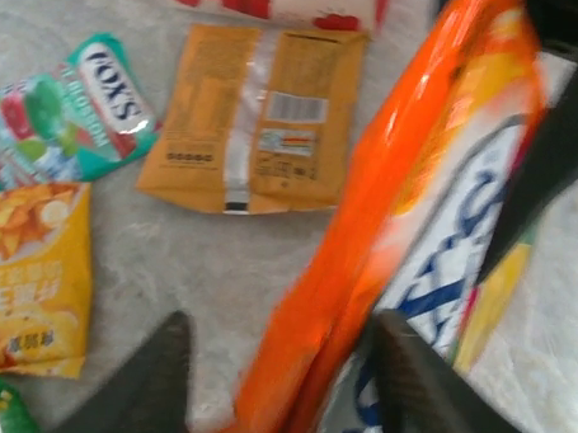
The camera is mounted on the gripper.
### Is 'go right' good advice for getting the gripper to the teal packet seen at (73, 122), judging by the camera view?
no

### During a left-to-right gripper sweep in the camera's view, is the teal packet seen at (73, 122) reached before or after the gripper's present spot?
before

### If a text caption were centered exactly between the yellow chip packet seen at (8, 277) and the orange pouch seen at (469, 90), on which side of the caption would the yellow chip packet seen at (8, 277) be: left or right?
left

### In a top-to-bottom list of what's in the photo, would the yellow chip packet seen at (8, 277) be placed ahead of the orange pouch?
no

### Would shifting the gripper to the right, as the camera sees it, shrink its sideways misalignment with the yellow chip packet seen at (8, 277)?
no

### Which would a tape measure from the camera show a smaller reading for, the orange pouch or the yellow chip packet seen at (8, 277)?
the orange pouch

